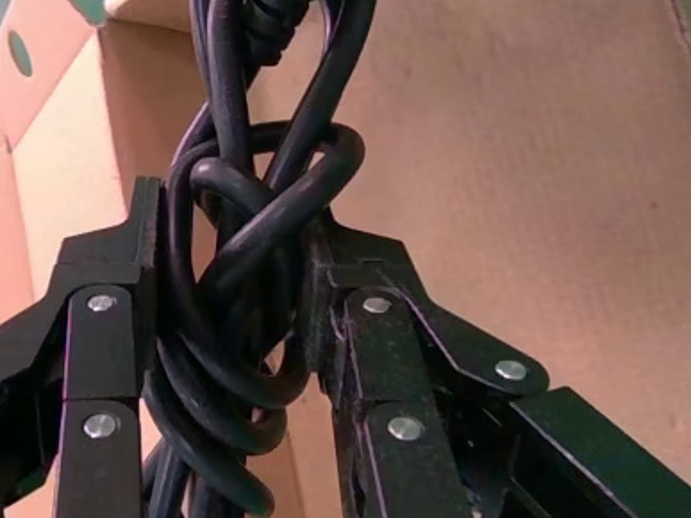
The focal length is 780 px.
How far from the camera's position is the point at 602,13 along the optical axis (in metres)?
0.23

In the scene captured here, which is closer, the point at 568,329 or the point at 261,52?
the point at 261,52

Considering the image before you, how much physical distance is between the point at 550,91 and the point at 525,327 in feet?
0.24

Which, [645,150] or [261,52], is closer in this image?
[261,52]

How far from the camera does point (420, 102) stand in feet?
0.88

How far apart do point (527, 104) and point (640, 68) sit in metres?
0.03

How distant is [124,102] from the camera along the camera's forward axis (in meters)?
0.29

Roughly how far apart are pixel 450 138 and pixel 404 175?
0.02 meters

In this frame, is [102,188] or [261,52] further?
[102,188]

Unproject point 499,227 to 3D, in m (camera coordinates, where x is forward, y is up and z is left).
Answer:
(0.259, 0.010, -0.047)

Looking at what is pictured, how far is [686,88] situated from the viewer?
0.743ft

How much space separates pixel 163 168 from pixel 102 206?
0.04m

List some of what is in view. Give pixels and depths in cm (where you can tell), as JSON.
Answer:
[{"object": "power cord", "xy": [236, 299]}, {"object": "box floor", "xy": [534, 118], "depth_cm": 24.9}]

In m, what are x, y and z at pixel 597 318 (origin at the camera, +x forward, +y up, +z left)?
(0.246, -0.017, -0.071)

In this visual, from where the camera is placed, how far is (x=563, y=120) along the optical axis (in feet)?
0.80

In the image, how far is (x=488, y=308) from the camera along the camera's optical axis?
0.865 feet

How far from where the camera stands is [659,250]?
235 millimetres

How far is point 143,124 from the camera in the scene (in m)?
0.30
